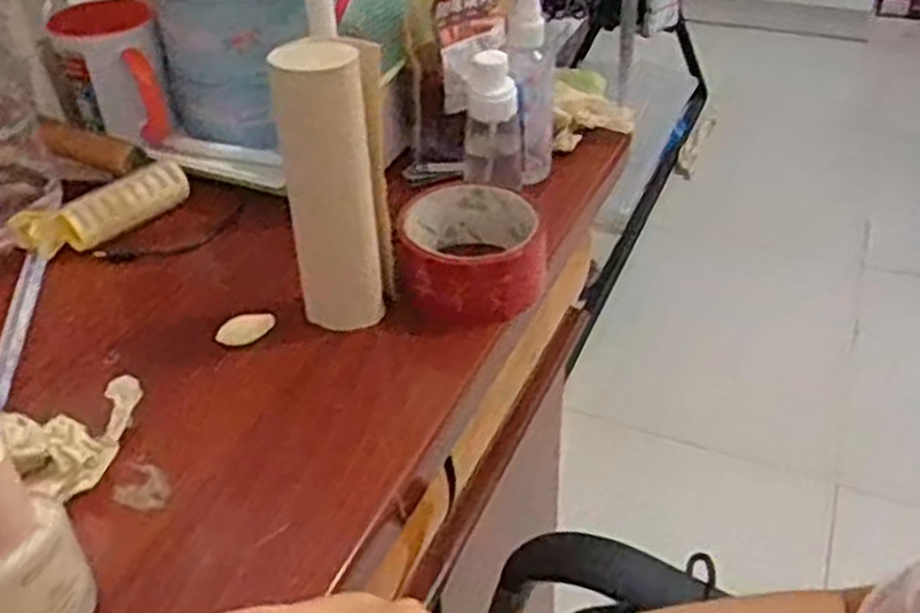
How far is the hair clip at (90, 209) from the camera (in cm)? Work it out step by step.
Edges: (17, 246), (188, 181)
Actual size ≈ 12.5 cm
Size in pixels = √((188 − 17)² + (246 − 181)²) = 183 px
Focal length ≈ 880 px
Distance = focal length × actual size ÷ size in pixels = 880 × 12.5 ÷ 183 = 60.1 cm
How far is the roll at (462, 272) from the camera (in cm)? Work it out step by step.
Edges: (397, 250), (547, 250)
Actual size ≈ 9.3 cm
Size in pixels = 547 − 397 = 150 px
Distance = focal length × actual size ÷ size in pixels = 880 × 9.3 ÷ 150 = 54.6 cm
